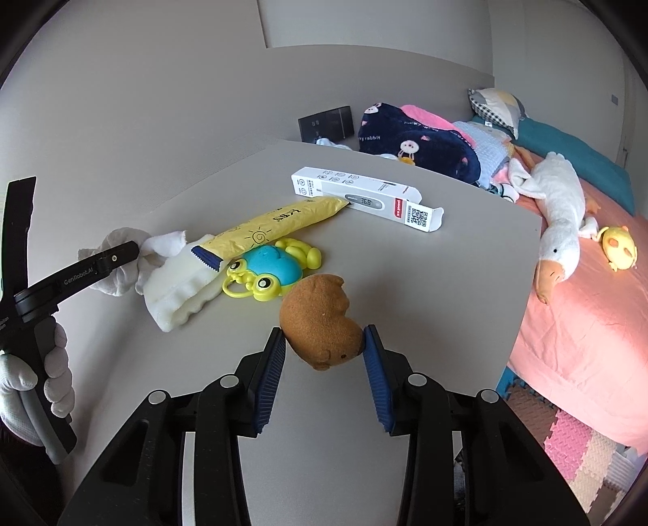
### position of the yellow wrapper wrt camera, x forward, y left, z up, units centimetres?
(19.2, 3.6, 3.9)

### Identify the brown plush toy and give its position relative to the camera as x, y, z in centimetres, using the axes x forward, y left, z up.
(10.2, 0.0, -2.7)

